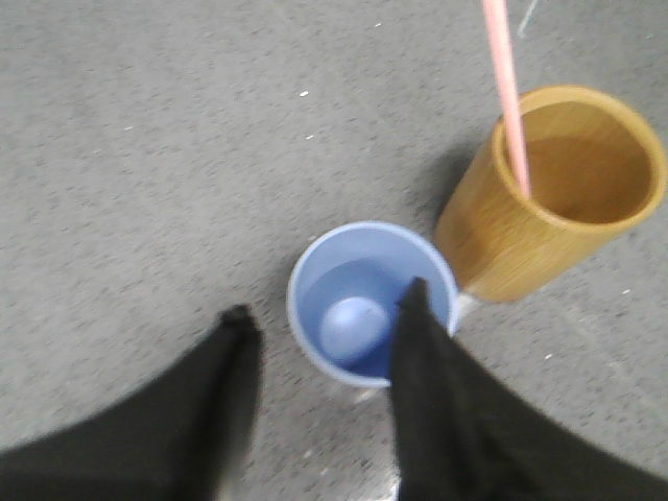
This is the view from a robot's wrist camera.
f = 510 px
Looking at this photo, what's the depth of the spot at pixel [34, 235]? In inches, please. Tell me briefly.
=> 13.7 in.
Depth reading at the spot at pixel [141, 435]? In inches, please. Tell me briefly.
=> Maybe 2.6 in.
Does the spot at pixel [286, 156] appear closer to the camera than the spot at pixel [192, 396] in this picture?
=> no
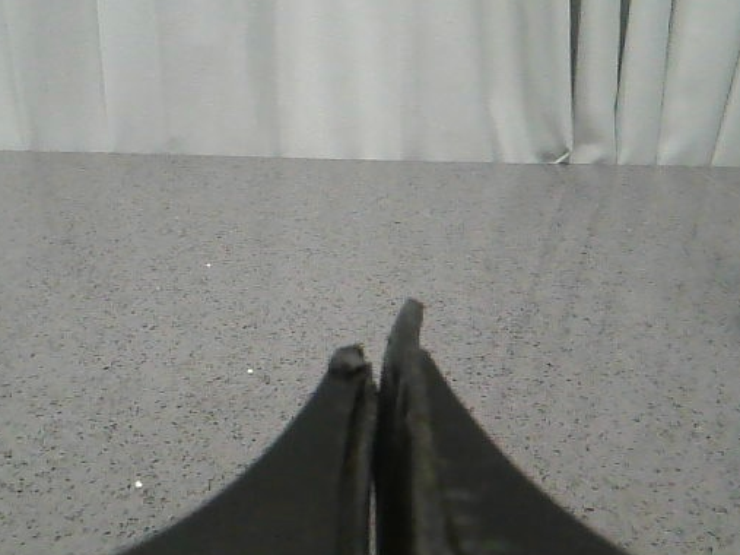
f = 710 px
Looking at this photo, what's the depth of the spot at pixel [603, 78]? In inches, please. Tell me briefly.
=> 31.2 in.
Depth reading at the spot at pixel [47, 279]? In inches, please. Tell me briefly.
=> Maybe 21.2 in.
Does the spot at pixel [575, 412] appear closer to the camera than the spot at pixel [161, 324] in this picture?
=> yes
